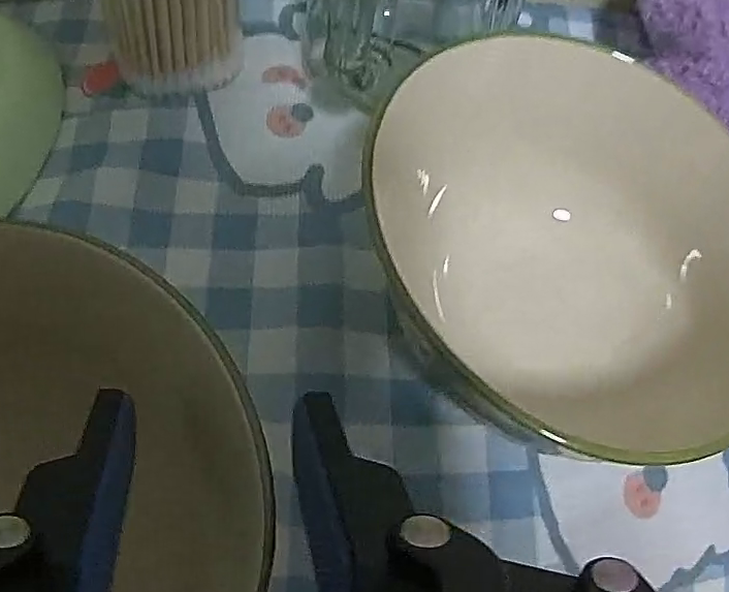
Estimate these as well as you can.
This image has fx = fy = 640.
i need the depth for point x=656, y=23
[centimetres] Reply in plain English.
I'd say 23 centimetres.
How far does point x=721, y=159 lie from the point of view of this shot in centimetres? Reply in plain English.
Looks like 17 centimetres.
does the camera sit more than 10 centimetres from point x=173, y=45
Yep.
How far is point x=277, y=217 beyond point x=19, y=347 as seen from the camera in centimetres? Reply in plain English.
Point x=277, y=217 is farther by 9 centimetres.
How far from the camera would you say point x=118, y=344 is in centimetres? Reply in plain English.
12 centimetres.
